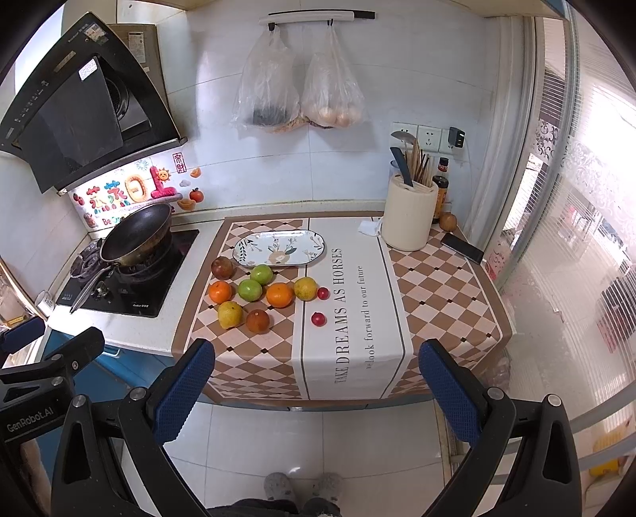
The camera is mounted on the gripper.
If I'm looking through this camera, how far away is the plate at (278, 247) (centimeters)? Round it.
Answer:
77 cm
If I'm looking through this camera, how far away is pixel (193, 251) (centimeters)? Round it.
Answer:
79 cm
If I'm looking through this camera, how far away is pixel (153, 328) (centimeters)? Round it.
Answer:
57 cm
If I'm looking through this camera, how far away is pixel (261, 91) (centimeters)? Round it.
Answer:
50 cm
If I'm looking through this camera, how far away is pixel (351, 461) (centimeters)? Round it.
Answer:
92 cm
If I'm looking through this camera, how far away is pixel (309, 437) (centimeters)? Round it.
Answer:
102 cm
